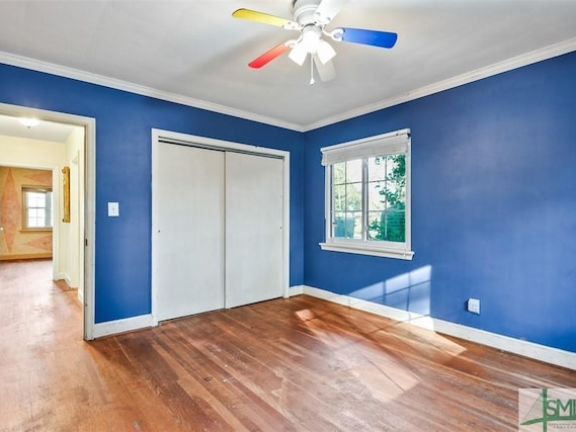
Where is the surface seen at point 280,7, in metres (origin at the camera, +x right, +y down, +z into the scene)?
(-0.04, -1.29, 1.99)

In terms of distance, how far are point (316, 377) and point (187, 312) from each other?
1.92 meters

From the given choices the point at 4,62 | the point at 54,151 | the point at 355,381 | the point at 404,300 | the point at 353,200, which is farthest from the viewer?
the point at 54,151

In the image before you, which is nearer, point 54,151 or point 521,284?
point 521,284

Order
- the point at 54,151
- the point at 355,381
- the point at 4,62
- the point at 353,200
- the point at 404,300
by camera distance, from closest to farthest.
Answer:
the point at 355,381
the point at 4,62
the point at 404,300
the point at 353,200
the point at 54,151

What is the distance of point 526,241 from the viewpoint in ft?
8.38

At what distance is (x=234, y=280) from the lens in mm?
4036

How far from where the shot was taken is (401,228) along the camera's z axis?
3.49 m

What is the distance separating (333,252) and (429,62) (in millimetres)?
2445

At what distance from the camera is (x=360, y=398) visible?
6.67 feet

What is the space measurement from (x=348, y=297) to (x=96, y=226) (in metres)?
2.88

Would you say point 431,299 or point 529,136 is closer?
point 529,136

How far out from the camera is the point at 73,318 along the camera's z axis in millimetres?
3657

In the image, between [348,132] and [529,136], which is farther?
[348,132]

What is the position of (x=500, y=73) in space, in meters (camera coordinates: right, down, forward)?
(1.82, -1.22, 2.69)

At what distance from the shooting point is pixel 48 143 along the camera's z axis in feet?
18.9

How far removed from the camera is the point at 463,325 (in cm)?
293

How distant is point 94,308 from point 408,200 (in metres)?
3.26

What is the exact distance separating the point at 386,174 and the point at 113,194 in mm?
2859

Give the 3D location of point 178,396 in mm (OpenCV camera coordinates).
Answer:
(-696, 1153, 2079)

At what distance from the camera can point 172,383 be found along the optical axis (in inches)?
87.8

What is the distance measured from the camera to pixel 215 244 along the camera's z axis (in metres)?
3.89

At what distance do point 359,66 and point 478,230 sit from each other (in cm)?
180
